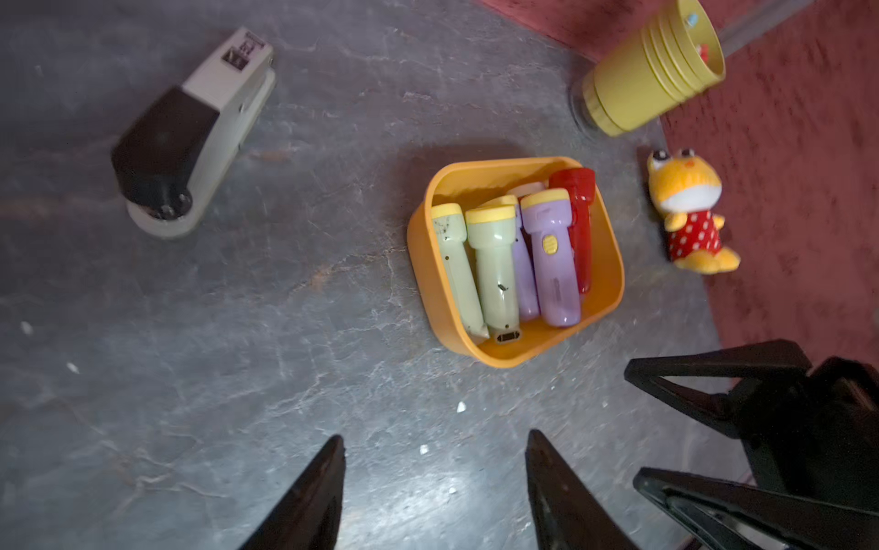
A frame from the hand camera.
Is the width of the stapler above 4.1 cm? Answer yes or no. yes
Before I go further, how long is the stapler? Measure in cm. 14.8 cm
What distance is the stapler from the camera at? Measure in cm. 16.7 cm
